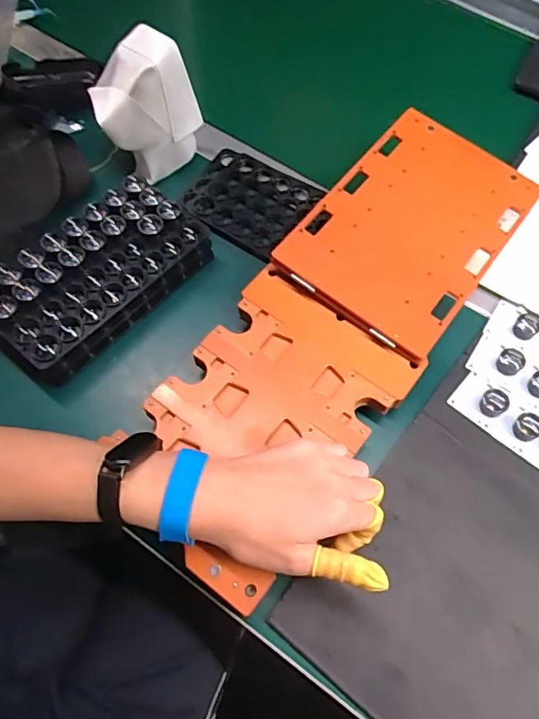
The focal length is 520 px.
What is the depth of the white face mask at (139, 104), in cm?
51.1
